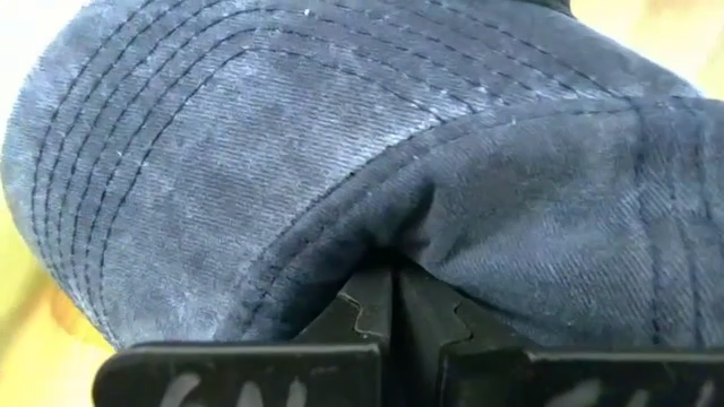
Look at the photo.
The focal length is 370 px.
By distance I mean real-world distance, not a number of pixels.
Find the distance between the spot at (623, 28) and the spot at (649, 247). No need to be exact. ~14cm
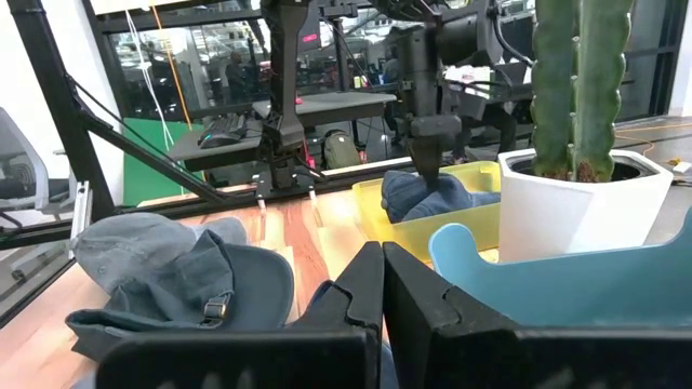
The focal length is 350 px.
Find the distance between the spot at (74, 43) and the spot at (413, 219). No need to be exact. ~449cm
